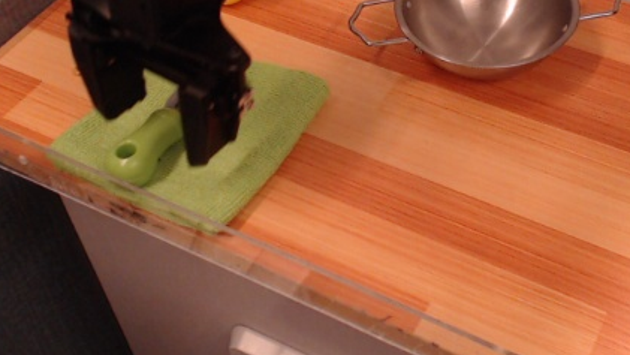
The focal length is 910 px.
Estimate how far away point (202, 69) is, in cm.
38.3
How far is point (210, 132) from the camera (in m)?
0.392
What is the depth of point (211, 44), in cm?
37.9
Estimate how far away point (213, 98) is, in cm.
38.3
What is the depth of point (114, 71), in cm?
42.5
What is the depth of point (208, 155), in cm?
40.4
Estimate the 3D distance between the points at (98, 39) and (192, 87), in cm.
6.0
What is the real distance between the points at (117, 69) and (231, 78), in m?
0.079
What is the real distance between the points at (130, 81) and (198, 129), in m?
0.068
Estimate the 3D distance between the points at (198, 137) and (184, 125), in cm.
0.8
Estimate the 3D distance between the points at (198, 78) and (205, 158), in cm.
4.2
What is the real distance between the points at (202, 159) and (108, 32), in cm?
7.1
